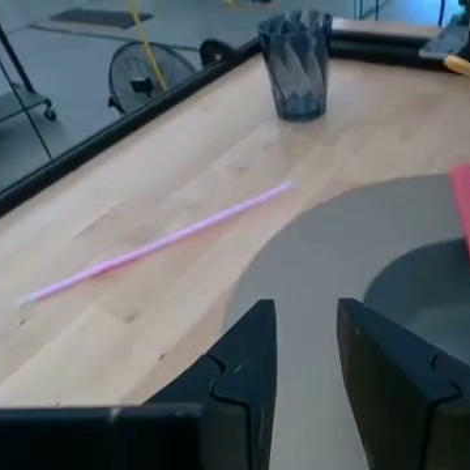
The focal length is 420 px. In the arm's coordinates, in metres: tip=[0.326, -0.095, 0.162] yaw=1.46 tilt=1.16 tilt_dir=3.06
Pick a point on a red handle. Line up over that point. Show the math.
Red handle: at (466, 189)
Spot straight below the gripper: below the image
Offset right in the image ≈ 0.116 m
Offset up in the image ≈ 0.155 m
Image right, in the arm's axes = (cos(yaw), sin(yaw)) = (cos(1.46), sin(1.46)) = (0.111, 0.994)
Image up, in the arm's axes = (-sin(yaw), cos(yaw)) = (-0.994, 0.111)
Move = offset right × image right + offset up × image up = 0.116 × (0.111, 0.994) + 0.155 × (-0.994, 0.111) = (-0.141, 0.133) m
Target = tip + move = (0.326, -0.095) + (-0.141, 0.133) = (0.185, 0.038) m
Distance to move = √((-0.141)² + 0.133²) = 0.194 m
Lined up before the move (within 0.02 m)? 0.194 ≥ 0.02, so no
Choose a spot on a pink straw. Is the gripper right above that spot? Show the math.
Pink straw: at (269, 195)
Spot straight below the gripper: below the image
Offset right in the image ≈ -0.018 m
Offset up in the image ≈ 0.284 m
Image right, in the arm's axes = (cos(yaw), sin(yaw)) = (cos(1.46), sin(1.46)) = (0.111, 0.994)
Image up, in the arm's axes = (-sin(yaw), cos(yaw)) = (-0.994, 0.111)
Move = offset right × image right + offset up × image up = -0.018 × (0.111, 0.994) + 0.284 × (-0.994, 0.111) = (-0.284, 0.014) m
Target = tip + move = (0.326, -0.095) + (-0.284, 0.014) = (0.042, -0.081) m
Distance to move = √((-0.284)² + 0.014²) = 0.284 m
Lined up (within 0.02 m)? 0.284 ≥ 0.02, so no
